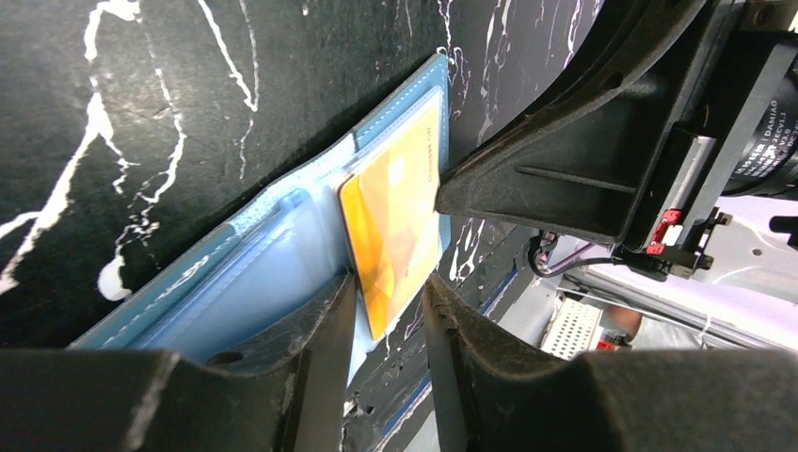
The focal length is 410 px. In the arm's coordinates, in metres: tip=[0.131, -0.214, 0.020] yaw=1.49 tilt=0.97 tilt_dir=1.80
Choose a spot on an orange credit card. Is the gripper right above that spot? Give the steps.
Orange credit card: pixel (391, 218)
Where the gripper would land: (375, 273)
Gap right in the image ≈ 0.011 m
Gap up in the image ≈ 0.019 m
Image right, in the arm's axes = (cos(yaw), sin(yaw)) = (cos(1.49), sin(1.49)) = (0.081, 0.997)
Image up, in the arm's axes = (-sin(yaw), cos(yaw)) = (-0.997, 0.081)
Move = gap right × image right + gap up × image up = 0.011 × (0.081, 0.997) + 0.019 × (-0.997, 0.081) = (-0.018, 0.013) m
Target = tip + move = (0.131, -0.214) + (-0.018, 0.013) = (0.113, -0.201) m
Distance to move = √((-0.018)² + 0.013²) = 0.022 m
Lined up (within 0.02 m)? 0.022 ≥ 0.02, so no
